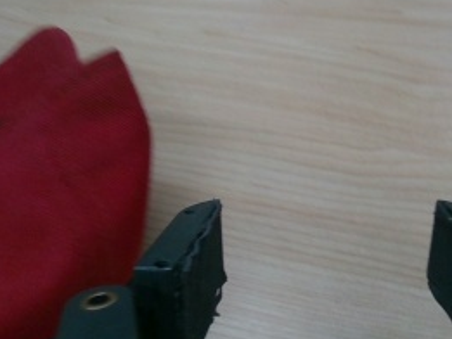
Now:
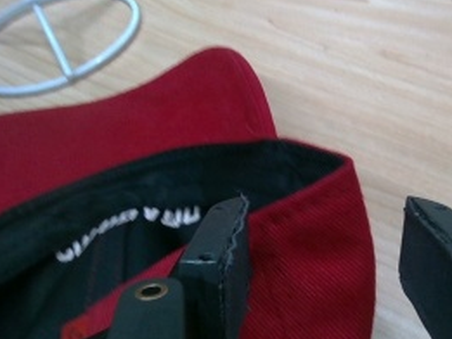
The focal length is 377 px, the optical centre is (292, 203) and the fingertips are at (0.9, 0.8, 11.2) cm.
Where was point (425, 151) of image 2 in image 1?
[240, 93]
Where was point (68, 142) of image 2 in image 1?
out of view
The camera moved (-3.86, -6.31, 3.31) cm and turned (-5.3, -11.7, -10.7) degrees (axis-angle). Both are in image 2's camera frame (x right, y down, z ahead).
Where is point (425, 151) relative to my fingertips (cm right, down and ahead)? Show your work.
Same point in image 1: (240, 93)
Lens distortion: small
With the camera's turn undone = (240, 93) rotated by (5.3, 11.7, 10.7) degrees = (342, 54)
Parallax in y = 54 − 151 = -97 px
Pixels from centre = 54 − 203 = -149 px
Depth = (focal length × move down − pixels from centre × move ahead) / parallax = (377 × (-6.31) − (-149) × 3.31) / (-97) = (-2378.87 − (-493.19)) / (-97) = -1885.68 / (-97) = 19.4 cm
Right of the camera = (x − centre x) × depth / focal length = (425 − 292) × 19.4 / 377 = 6.8 cm
Down from the camera = (y − centre y) × depth / focal length = (151 − 203) × 19.4 / 377 = -2.7 cm
From the fingertips = (right, down, depth) − fingertips = (6.8, -2.7, 19.4) − (0.9, 0.8, 11.2) = (5.9, -3.5, 8.2) cm
Between the fingers? no
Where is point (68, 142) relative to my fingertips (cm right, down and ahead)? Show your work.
Same point in image 1: out of view, so can't triangulate
Depth ≈ 21.0 cm
Right of the camera = (x − centre x) × depth / focal length = (68 − 292) × 21.0 / 377 = -12.5 cm
Down from the camera = (y − centre y) × depth / focal length = (142 − 203) × 21.0 / 377 = -3.4 cm
From the fingertips = (right, down, depth) − fingertips = (-12.5, -3.4, 21.0) − (0.9, 0.8, 11.2) = (-13.4, -4.2, 9.8) cm
Between the fingers? no
